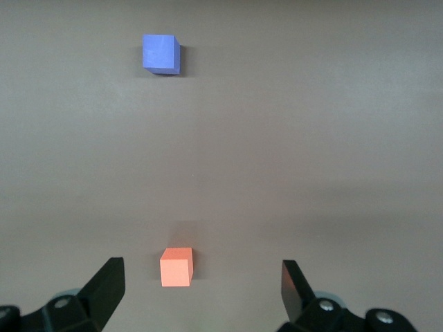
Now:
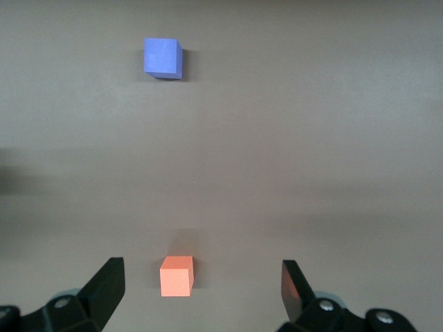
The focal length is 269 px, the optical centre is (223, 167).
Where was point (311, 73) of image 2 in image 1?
[306, 67]
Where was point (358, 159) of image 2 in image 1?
[352, 151]
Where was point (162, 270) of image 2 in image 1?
[162, 260]
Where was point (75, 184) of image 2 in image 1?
[77, 178]
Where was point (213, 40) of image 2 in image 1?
[210, 36]
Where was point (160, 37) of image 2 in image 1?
[158, 33]
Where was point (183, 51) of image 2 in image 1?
[180, 47]
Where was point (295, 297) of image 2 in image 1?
on the gripper
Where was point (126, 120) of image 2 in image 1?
[126, 115]
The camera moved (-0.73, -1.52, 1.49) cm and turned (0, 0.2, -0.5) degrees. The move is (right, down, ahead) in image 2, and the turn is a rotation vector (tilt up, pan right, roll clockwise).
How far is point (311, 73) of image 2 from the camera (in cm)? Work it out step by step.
In image 1: (306, 67)
Lens distortion: small
With the camera's turn undone = (306, 67) rotated by (0, -0.2, 0.5) degrees = (306, 68)
Parallax in x = 306 - 311 = -5 px, too small to triangulate
Depth ≈ 54.6 cm
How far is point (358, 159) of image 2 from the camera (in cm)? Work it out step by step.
In image 1: (352, 151)
Lens distortion: small
With the camera's turn undone = (352, 151) rotated by (0, -0.2, 0.5) degrees = (351, 152)
Parallax in x = 351 - 358 = -7 px, too small to triangulate
Depth ≈ 57.1 cm
